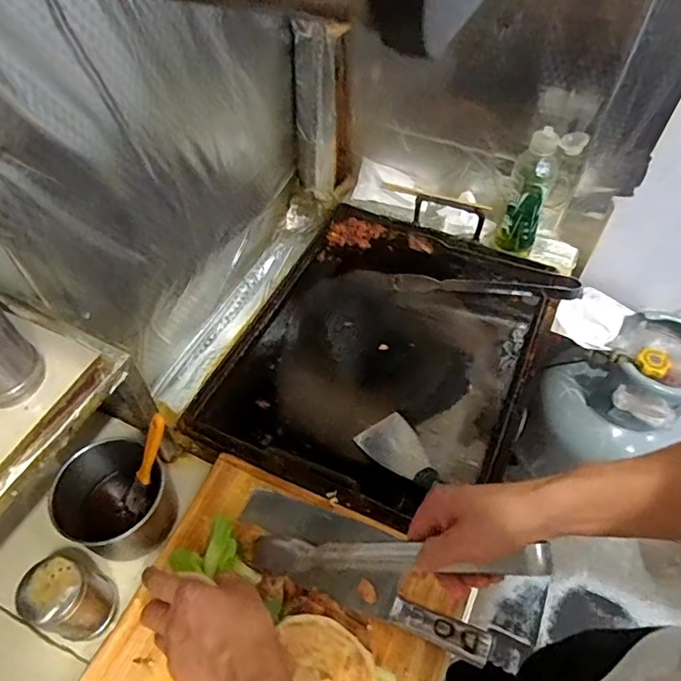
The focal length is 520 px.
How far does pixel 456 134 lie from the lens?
91.8 centimetres

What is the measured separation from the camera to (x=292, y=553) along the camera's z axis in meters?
0.518

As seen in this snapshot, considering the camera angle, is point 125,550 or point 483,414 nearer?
point 125,550

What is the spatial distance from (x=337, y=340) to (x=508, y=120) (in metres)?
0.462

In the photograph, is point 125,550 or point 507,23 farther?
point 507,23

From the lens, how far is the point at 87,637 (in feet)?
1.811

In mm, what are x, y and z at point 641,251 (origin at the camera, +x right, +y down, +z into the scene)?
(580, -171, 1001)

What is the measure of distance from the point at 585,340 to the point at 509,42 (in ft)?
1.805

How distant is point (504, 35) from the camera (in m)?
0.759

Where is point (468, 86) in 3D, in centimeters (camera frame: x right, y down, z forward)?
(21.0, -41.6, 84.8)

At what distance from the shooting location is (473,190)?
97.3cm

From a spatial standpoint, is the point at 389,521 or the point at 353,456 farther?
the point at 353,456

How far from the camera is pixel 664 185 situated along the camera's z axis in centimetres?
89.1

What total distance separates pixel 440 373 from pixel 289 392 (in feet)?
0.747

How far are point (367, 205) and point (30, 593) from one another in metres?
0.819

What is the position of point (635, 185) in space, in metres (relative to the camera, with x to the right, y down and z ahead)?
(0.515, -0.271, 0.907)

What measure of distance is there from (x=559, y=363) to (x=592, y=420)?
0.445ft

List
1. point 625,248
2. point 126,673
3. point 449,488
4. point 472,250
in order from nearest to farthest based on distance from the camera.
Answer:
point 449,488
point 126,673
point 472,250
point 625,248

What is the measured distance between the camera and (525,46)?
2.475 ft

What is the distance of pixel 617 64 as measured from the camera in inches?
29.58

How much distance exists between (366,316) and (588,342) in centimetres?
47.0

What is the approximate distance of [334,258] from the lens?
919 millimetres

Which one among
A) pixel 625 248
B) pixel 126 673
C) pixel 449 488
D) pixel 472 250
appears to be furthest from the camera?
pixel 625 248
